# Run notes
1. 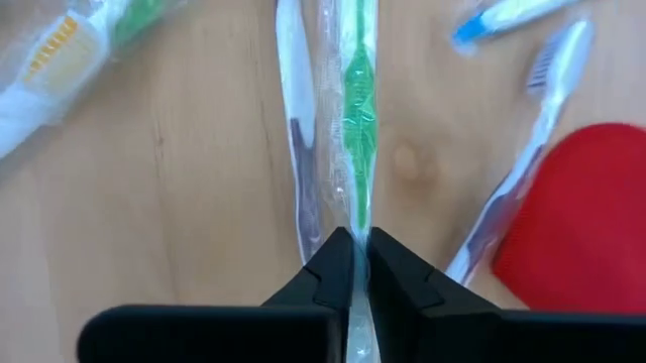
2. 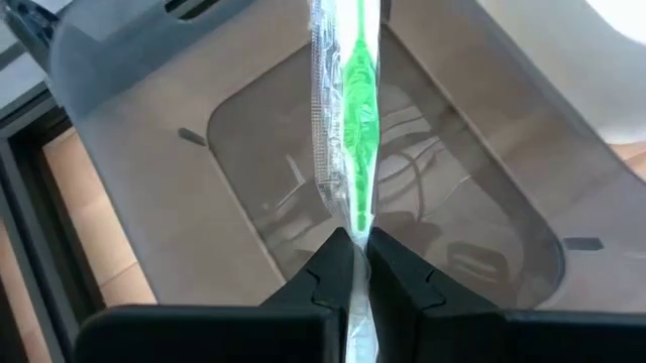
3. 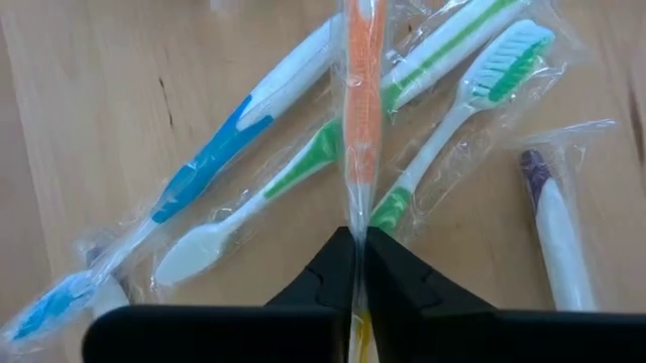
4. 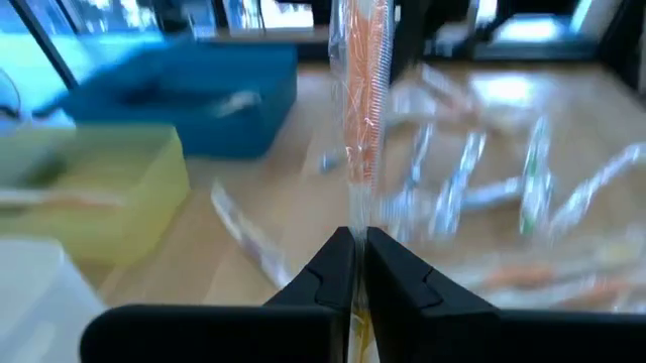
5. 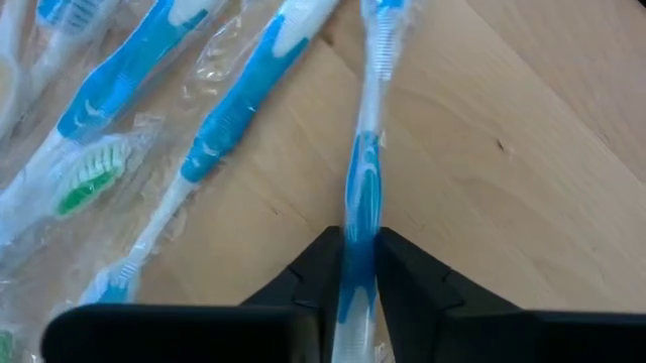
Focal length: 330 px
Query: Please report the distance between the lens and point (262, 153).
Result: 4.1 in
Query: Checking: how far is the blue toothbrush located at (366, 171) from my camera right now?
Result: 3.8 in
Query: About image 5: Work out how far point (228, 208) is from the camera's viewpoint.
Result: 4.1 in
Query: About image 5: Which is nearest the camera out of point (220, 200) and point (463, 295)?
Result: Point (463, 295)
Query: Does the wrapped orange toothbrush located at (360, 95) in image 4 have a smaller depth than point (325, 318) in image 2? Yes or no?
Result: No
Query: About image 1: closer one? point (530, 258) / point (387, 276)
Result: Point (387, 276)
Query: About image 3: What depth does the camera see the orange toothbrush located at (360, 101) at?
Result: 4.2 in
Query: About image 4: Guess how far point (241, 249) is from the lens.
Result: 11.5 in
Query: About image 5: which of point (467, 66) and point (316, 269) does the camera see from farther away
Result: Point (467, 66)
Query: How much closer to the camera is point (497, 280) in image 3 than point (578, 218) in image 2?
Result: 1.5 in
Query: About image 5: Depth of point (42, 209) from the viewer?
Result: 3.7 in
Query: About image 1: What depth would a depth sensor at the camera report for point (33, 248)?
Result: 5.1 in
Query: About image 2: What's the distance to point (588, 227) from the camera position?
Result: 5.8 in
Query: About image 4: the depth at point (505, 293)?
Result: 9.3 in
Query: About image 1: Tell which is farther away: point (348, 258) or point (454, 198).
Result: Point (454, 198)
